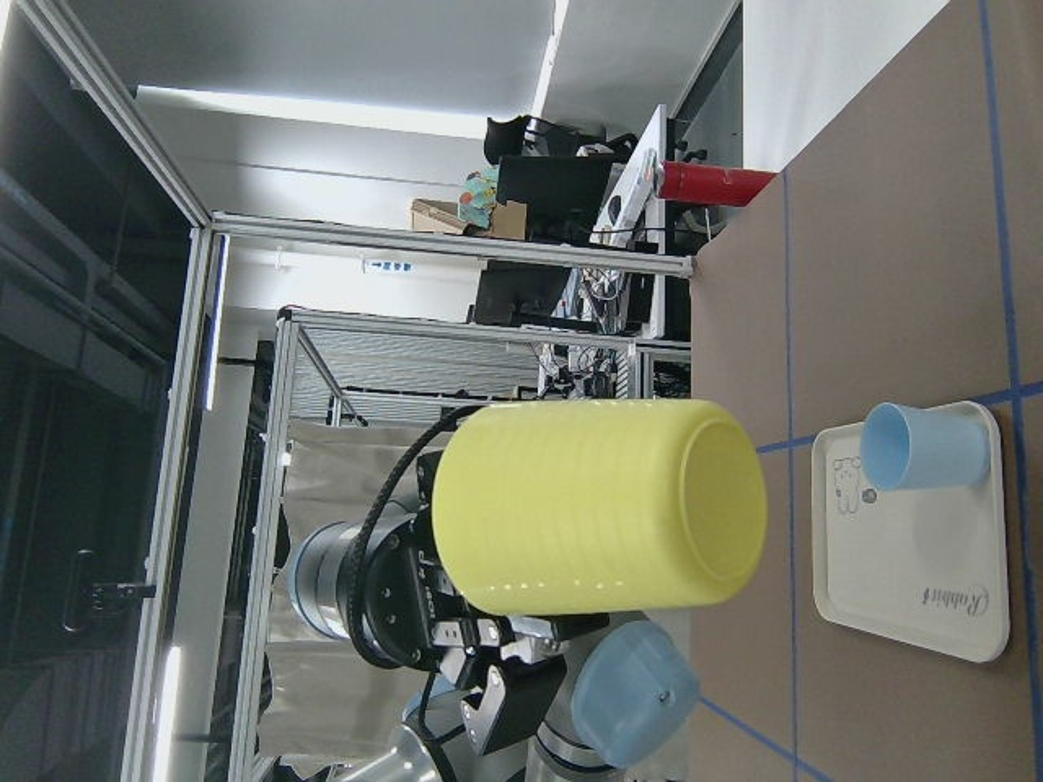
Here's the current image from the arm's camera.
[request] depth from camera for the blue cup
A rough figure will do. Write numbers in words.
[reply] twenty-five inches
[request] teleop here, will the blue cup fit between the pads at 2 inches open? True or false?
[reply] false
